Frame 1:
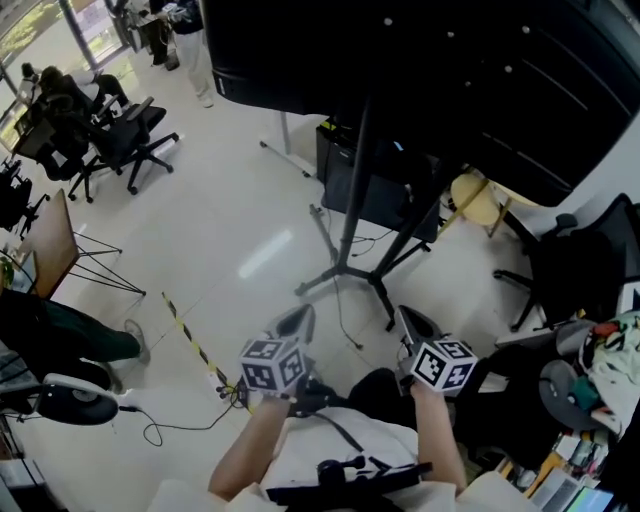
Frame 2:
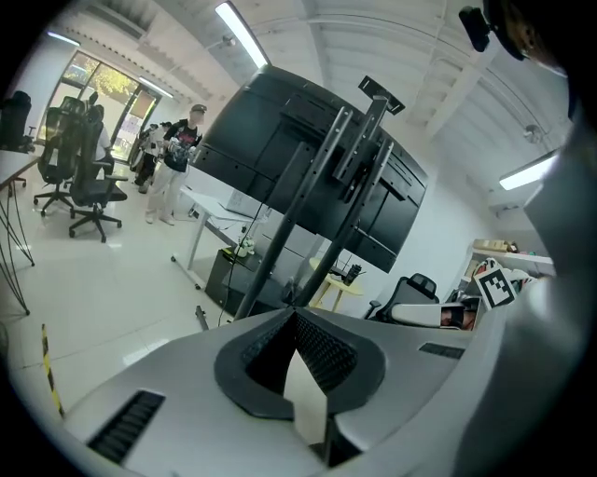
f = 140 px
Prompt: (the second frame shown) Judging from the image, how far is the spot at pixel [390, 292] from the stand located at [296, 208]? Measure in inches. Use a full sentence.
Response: The straight-line distance between the spot at pixel [390, 292] and the stand located at [296, 208] is 71.2 inches.

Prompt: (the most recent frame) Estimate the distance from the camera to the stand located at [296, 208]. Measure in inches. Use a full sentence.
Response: The camera is separated from the stand located at [296, 208] by 18.6 inches.

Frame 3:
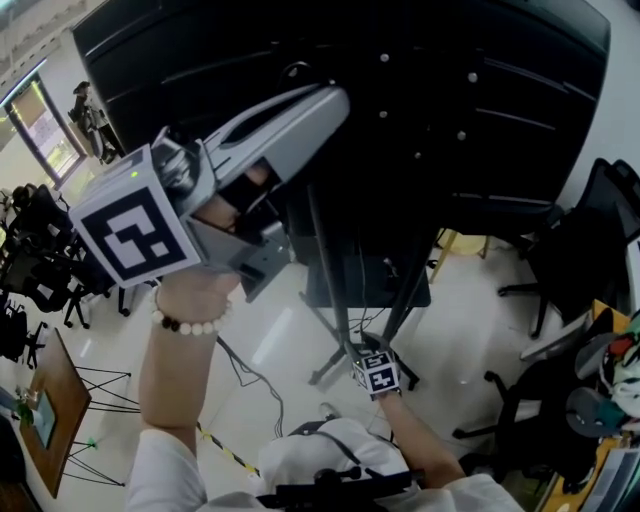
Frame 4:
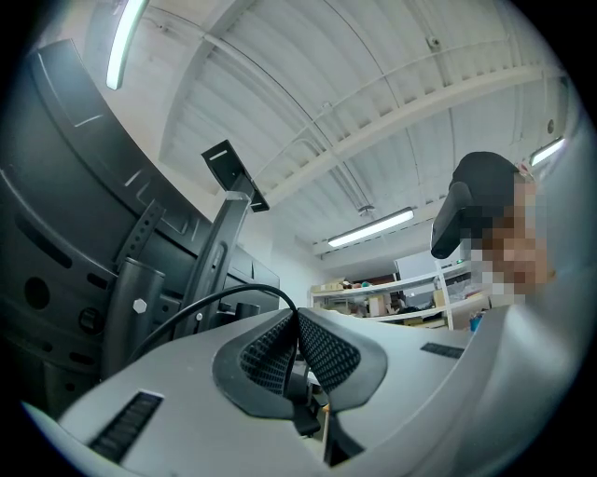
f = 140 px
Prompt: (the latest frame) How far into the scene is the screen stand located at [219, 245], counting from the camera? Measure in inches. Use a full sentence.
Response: The screen stand located at [219, 245] lies at roughly 10.1 inches from the camera.

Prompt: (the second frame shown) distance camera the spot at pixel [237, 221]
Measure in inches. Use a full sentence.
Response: The camera depth at the spot at pixel [237, 221] is 45.8 inches.

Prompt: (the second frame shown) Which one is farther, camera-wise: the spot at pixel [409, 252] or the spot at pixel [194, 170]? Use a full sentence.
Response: Given the spot at pixel [409, 252] and the spot at pixel [194, 170], the farther one from the lens is the spot at pixel [194, 170].

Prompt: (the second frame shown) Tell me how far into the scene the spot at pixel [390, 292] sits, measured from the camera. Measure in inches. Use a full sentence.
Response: Along the camera's viewing axis, the spot at pixel [390, 292] is 60.6 inches out.

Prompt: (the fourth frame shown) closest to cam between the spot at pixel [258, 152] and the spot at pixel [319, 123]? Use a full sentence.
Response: For the spot at pixel [258, 152] versus the spot at pixel [319, 123], closer to the camera is the spot at pixel [319, 123].

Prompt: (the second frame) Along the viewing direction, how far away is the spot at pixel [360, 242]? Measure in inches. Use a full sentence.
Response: From where the picture was taken, the spot at pixel [360, 242] is about 25.4 inches away.

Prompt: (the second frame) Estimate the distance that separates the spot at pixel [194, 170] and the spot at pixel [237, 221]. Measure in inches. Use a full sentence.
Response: Taking depth into account, the spot at pixel [194, 170] and the spot at pixel [237, 221] are 93.5 inches apart.

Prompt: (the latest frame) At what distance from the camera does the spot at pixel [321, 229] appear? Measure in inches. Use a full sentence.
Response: The picture puts the spot at pixel [321, 229] at a depth of 104.1 inches.

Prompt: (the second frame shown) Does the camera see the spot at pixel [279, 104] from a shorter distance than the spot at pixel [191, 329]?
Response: Yep

